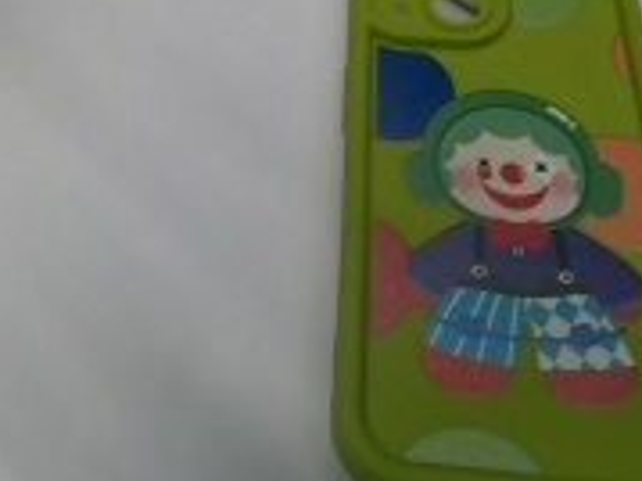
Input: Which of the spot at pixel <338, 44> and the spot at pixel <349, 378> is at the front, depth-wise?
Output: The spot at pixel <349, 378>.
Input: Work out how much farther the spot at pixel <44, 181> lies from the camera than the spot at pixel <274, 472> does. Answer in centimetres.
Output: ~2.9 cm.
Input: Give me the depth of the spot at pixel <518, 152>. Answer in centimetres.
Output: ~18.8 cm.
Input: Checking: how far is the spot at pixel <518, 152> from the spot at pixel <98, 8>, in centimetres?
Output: ~12.3 cm.
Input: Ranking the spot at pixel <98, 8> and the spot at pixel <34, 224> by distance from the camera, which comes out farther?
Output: The spot at pixel <98, 8>.
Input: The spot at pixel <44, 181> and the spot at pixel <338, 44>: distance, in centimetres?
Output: ~8.8 cm.
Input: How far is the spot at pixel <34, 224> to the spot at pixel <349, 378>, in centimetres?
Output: ~8.5 cm.
